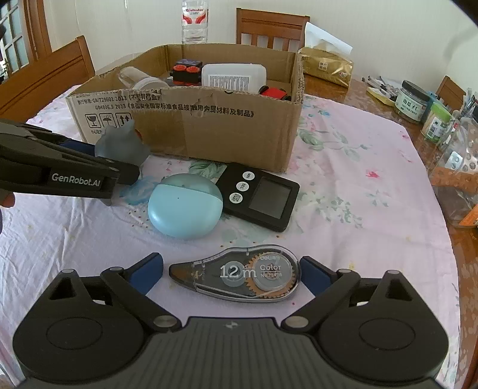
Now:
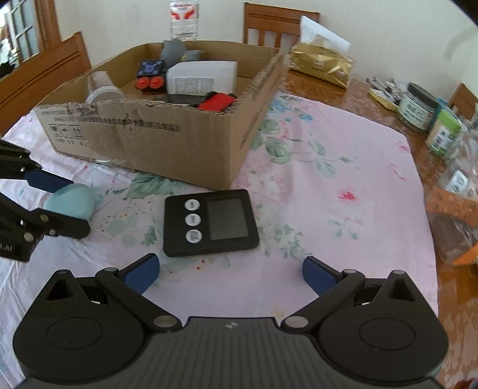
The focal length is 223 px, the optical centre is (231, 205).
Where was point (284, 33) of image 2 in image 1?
[276, 37]
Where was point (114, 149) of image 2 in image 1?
[171, 137]
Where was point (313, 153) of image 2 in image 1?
[339, 142]
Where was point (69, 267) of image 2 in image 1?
[135, 255]
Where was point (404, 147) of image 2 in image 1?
[405, 136]
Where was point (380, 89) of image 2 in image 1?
[375, 86]
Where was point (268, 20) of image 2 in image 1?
[260, 24]
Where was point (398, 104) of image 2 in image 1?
[394, 99]
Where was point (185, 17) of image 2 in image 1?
[197, 21]
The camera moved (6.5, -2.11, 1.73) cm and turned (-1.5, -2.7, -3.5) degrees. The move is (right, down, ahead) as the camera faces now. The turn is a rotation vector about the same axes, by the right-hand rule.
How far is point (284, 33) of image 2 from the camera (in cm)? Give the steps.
In image 1: (276, 37)
Lens distortion: too large to triangulate
Depth by eye ≈ 85.2 cm
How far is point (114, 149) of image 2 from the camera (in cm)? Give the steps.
In image 1: (171, 137)
Lens distortion: too large to triangulate
Depth by eye ≈ 18.1 cm
